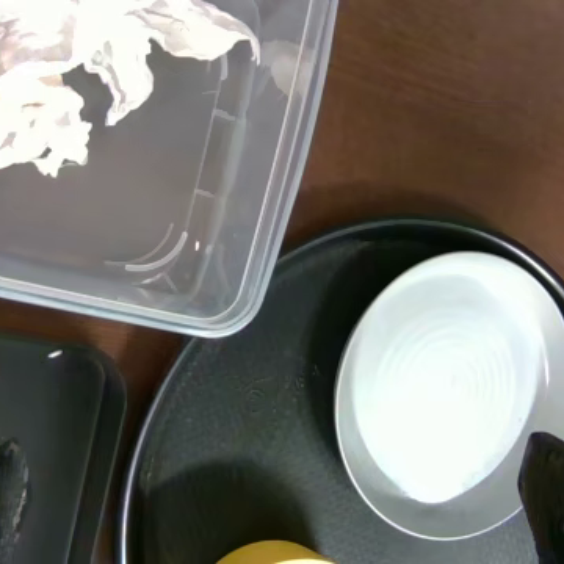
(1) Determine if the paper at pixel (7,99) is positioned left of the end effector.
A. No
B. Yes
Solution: B.
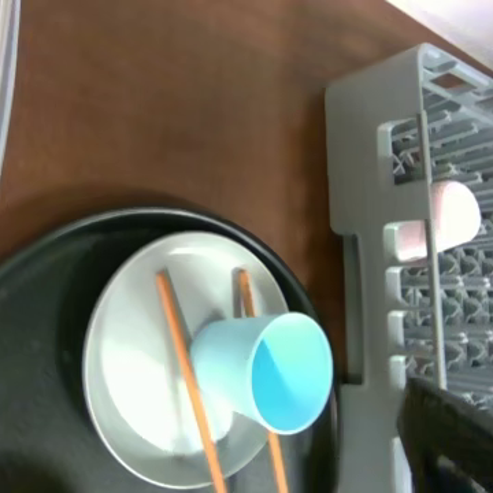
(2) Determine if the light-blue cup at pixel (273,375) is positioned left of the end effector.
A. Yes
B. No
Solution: B.
